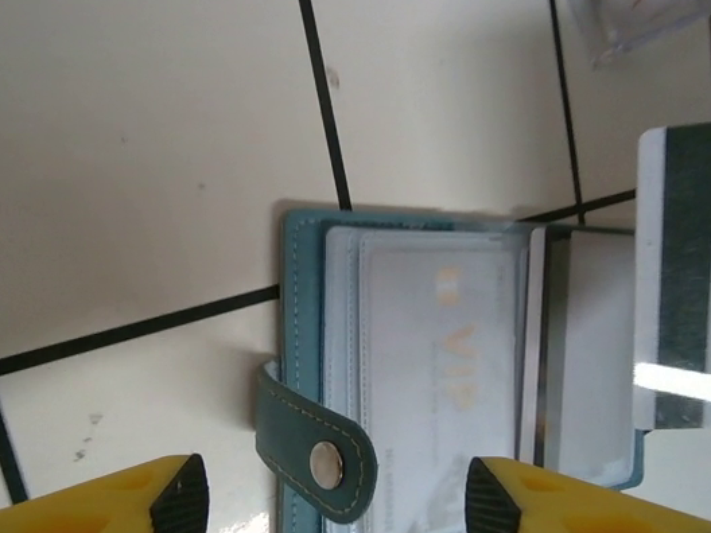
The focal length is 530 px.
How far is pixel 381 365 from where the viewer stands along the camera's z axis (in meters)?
0.15

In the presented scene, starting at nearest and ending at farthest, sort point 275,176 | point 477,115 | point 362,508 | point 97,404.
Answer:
1. point 362,508
2. point 97,404
3. point 275,176
4. point 477,115

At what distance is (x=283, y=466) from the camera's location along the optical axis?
0.409 ft

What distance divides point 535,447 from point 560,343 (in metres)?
0.04

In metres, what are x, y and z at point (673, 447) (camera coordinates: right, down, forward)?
(0.143, 0.081, 0.241)

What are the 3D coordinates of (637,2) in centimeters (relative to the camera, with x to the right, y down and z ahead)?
(10.1, -9.4, 19.7)

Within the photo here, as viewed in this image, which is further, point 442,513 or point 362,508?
point 442,513

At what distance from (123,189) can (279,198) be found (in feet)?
0.13

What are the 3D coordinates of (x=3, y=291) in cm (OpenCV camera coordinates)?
(-8.0, 0.6, 11.5)

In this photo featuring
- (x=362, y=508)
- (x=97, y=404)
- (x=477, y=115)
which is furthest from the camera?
(x=477, y=115)

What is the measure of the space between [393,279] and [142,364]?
0.07 meters

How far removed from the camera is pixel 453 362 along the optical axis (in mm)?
166

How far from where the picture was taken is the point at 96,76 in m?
0.12

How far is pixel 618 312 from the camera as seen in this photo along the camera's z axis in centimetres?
20.8

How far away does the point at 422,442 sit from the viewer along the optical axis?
6.33 inches

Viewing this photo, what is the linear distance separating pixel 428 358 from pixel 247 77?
0.10m

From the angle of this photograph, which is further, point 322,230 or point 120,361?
point 322,230

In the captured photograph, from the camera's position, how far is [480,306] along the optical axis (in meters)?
0.17

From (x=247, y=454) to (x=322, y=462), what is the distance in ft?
0.14

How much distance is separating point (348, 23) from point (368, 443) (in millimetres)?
119

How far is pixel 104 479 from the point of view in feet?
0.25

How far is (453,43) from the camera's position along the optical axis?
17.7cm

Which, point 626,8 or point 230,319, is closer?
point 230,319
